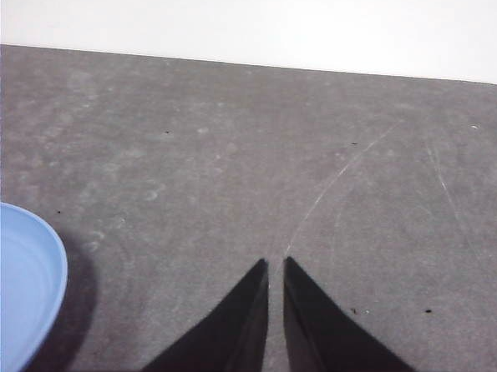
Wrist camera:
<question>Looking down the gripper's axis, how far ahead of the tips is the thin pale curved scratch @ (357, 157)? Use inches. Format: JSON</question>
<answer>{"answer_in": 12.5}</answer>
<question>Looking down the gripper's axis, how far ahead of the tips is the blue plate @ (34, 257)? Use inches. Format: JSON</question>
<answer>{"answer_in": 4.6}</answer>
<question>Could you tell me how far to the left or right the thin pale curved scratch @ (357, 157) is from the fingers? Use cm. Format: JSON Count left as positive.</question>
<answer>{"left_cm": -9.7}</answer>
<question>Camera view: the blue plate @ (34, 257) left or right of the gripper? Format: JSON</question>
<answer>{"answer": "left"}</answer>
